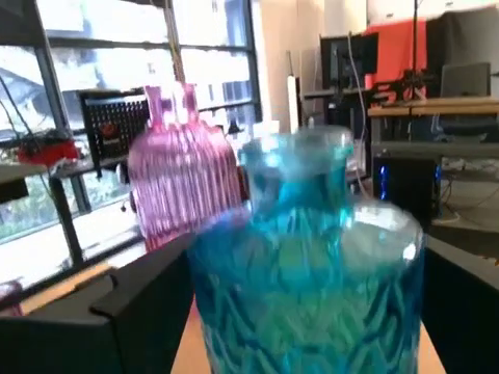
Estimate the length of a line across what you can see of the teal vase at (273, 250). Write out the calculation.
Physical size ~ 5.9 cm
Edges: (188, 250), (423, 250)
Apparent size = 423 - 188 = 235 px
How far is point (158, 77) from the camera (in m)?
3.685
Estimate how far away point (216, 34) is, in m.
4.181
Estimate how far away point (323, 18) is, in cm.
442.4
